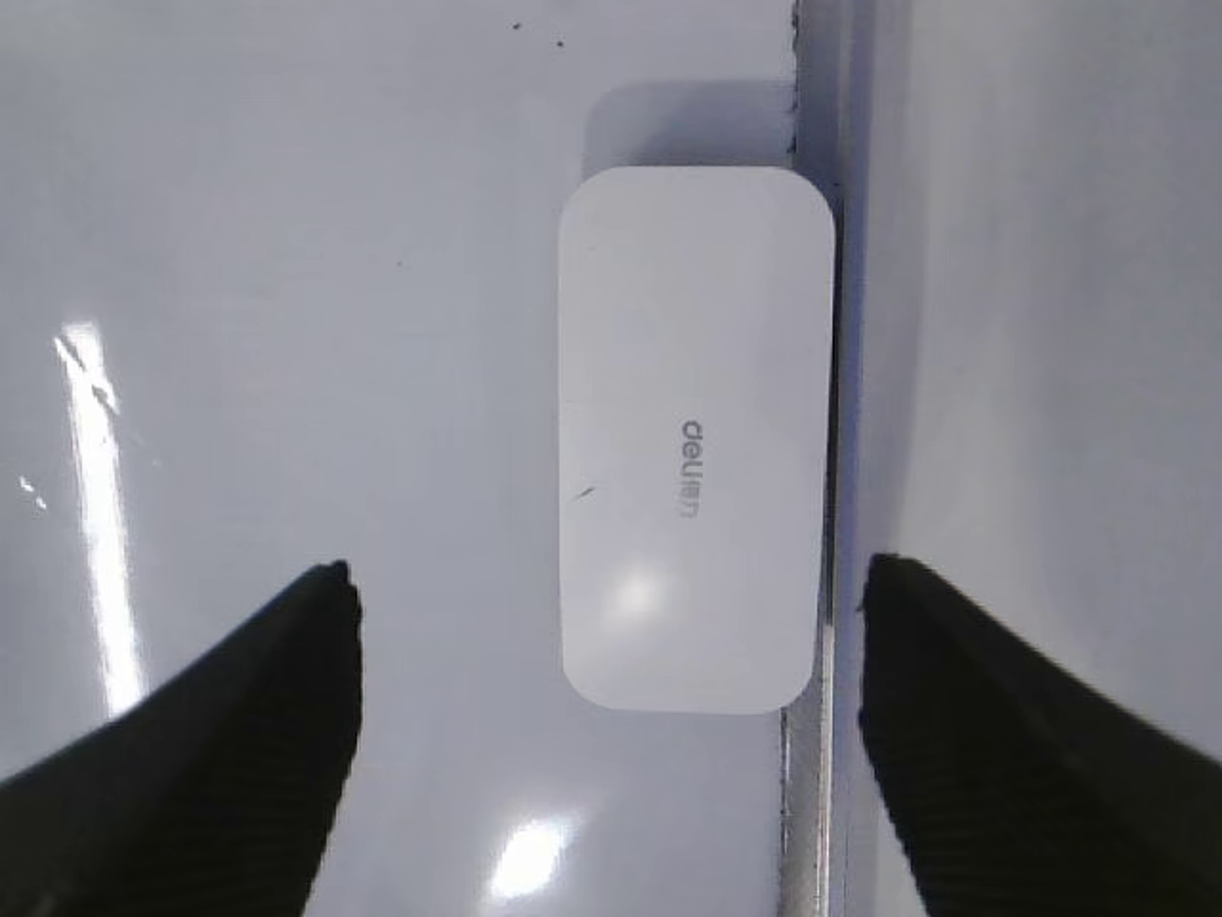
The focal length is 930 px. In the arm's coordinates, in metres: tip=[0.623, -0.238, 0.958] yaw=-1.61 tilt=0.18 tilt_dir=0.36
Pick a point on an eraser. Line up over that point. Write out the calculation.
Eraser: at (697, 436)
Going straight down, the gripper lands at: (627, 431)
Offset right in the picture ≈ 0.015 m
Offset up in the picture ≈ -0.001 m
Picture right, in the arm's axes = (cos(yaw), sin(yaw)) = (cos(-1.61), sin(-1.61)) = (-0.039, -0.999)
Picture up, in the arm's axes = (-sin(yaw), cos(yaw)) = (0.999, -0.039)
Move = offset right × picture right + offset up × picture up = 0.015 × (-0.039, -0.999) + (-0.001) × (0.999, -0.039) = (-0.002, -0.015) m
Target = tip + move = (0.623, -0.238) + (-0.002, -0.015) = (0.621, -0.253) m
Distance to move = √((-0.002)² + (-0.015)²) = 0.015 m
Lined up already (within 0.02 m)? 0.015 < 0.02, so yes
